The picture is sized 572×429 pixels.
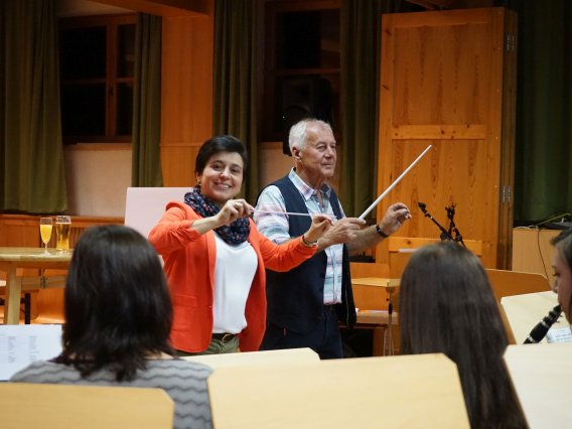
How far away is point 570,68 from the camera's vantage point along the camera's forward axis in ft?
37.7

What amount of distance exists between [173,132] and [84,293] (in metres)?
11.2

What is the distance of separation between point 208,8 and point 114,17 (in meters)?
1.49

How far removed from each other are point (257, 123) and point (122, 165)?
1.93m

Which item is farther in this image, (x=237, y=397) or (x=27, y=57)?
(x=27, y=57)

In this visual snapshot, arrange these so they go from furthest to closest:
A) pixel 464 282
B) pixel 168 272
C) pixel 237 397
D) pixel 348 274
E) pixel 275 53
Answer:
pixel 275 53
pixel 348 274
pixel 168 272
pixel 464 282
pixel 237 397

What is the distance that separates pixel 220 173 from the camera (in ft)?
17.8

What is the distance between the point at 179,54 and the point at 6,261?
22.1 feet

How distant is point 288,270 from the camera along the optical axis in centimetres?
579

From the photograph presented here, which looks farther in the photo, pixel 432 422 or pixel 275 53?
pixel 275 53

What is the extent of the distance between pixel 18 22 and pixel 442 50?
5.08m

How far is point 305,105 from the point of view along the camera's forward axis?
1260cm

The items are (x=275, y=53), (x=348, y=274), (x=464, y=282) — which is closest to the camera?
(x=464, y=282)

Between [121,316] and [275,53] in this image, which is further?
[275,53]

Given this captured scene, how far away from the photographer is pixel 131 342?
9.51ft

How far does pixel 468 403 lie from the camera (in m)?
3.17

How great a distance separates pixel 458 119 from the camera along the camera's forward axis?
11.3 meters

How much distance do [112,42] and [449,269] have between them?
39.1 ft

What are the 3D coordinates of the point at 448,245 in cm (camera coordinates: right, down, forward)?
(33, 6, 330)

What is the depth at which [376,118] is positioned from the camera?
12322 millimetres

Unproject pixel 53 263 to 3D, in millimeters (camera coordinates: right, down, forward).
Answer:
(-1048, 221, 7428)

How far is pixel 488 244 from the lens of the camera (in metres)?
11.1

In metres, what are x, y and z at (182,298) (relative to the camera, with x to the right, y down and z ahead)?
(-0.32, 0.26, 5.11)
